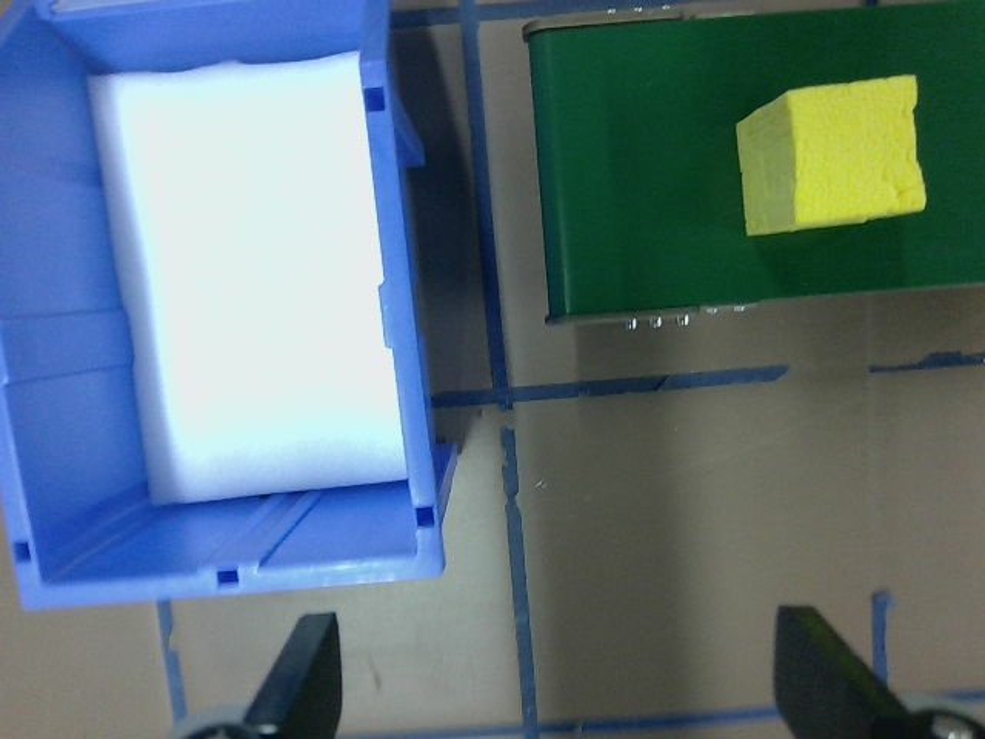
Operator: Planning a pinch grasp on the block at (825, 153): how wide is it? No need to be exact.
Robot: 8 centimetres
Operator: Which lies at a shorter distance from the camera: the blue bin or the block at (825, 153)?
Robot: The block
Operator: How distant is the block at (825, 153) from the blue bin at (90, 539)? No need to be exact.
Robot: 41 centimetres
